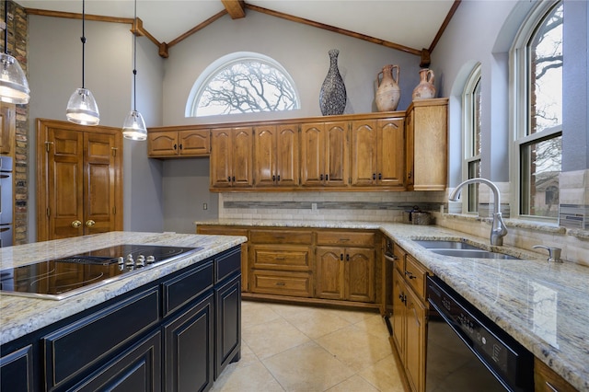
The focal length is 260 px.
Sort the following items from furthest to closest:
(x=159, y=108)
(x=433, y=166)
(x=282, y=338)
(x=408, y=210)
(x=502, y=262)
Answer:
(x=159, y=108) → (x=408, y=210) → (x=433, y=166) → (x=282, y=338) → (x=502, y=262)

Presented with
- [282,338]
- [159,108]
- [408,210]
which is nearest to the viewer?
[282,338]

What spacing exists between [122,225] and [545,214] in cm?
435

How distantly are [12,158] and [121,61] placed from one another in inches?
68.5

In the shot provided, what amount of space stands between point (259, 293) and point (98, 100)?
3.26m

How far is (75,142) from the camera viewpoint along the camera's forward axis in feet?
10.8

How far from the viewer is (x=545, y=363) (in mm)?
548

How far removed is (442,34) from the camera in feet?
9.43

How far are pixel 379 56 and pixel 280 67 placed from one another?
1392 mm

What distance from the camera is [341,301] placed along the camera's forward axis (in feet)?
9.48

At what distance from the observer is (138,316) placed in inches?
41.3

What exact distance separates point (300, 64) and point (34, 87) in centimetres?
336

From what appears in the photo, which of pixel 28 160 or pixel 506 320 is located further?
pixel 28 160

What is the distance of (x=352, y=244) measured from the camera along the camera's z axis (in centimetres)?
289

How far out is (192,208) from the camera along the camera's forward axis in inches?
155

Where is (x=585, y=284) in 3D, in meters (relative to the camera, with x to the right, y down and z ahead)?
(1.08, 0.33, 0.96)

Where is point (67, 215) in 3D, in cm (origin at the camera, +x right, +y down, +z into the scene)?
(-287, 25, 325)

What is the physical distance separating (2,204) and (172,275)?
2.99m

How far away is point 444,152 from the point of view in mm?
2730

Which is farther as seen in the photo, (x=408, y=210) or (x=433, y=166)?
(x=408, y=210)

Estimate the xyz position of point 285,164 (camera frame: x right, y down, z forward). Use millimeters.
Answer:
(-113, -409, 3307)

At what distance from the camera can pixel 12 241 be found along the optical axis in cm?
290

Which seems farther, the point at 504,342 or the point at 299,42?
the point at 299,42
